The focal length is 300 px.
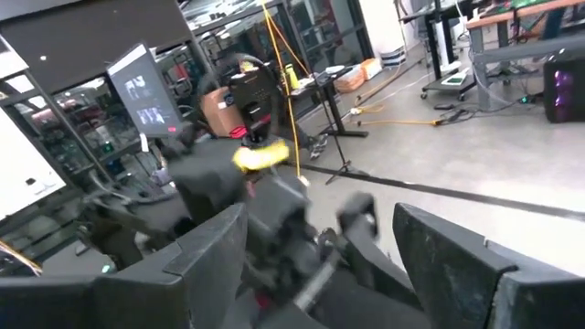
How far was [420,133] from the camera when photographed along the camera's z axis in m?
3.064

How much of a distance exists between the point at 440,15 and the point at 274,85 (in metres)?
1.959

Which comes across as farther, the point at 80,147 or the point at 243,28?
the point at 243,28

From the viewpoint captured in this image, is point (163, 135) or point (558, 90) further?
point (558, 90)

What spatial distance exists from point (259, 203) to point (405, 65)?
19.218 ft

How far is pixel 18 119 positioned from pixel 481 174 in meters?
3.972

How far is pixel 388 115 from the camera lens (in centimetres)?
379.8

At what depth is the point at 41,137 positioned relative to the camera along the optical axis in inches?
112.46

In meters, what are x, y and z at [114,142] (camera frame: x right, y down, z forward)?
(-2.066, -0.264, 3.324)

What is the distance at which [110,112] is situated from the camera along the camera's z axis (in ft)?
10.690

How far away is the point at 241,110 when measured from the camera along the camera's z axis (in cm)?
244.8

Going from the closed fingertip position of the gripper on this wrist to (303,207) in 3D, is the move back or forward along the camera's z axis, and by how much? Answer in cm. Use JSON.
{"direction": "forward", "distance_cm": 12.9}

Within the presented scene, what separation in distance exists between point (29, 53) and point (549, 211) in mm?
4352

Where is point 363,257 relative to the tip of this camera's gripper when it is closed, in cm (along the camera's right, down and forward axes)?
(4.3, 5.7, 13.5)

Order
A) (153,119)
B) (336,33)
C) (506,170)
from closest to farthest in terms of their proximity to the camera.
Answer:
(153,119) → (506,170) → (336,33)

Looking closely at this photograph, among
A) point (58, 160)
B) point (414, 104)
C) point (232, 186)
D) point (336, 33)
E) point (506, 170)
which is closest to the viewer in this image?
point (232, 186)

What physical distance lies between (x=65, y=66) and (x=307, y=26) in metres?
3.531

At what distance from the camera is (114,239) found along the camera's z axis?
18.65 inches

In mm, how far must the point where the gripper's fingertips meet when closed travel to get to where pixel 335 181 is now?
2792

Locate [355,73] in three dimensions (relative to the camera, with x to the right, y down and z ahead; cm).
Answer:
(102.4, -165.6, 535.1)

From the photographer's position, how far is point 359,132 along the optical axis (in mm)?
3541

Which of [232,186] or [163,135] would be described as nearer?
[232,186]

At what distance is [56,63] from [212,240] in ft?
12.603

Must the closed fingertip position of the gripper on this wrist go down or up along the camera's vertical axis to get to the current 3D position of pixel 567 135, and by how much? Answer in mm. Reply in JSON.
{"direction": "up", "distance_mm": 242}

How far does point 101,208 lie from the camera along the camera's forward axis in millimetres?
411

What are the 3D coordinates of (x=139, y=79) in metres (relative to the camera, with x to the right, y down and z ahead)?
(-0.545, -0.297, 1.013)

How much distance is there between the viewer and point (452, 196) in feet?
6.926
